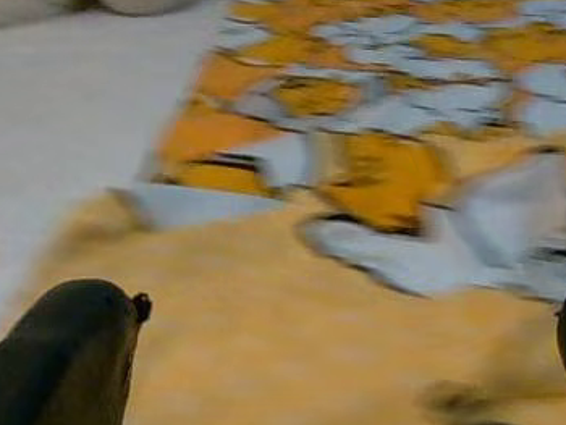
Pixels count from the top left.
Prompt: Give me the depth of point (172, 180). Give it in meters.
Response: It's 0.515 m away.

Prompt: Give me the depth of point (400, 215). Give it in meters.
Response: It's 0.423 m away.

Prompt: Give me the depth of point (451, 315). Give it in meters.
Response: It's 0.300 m away.

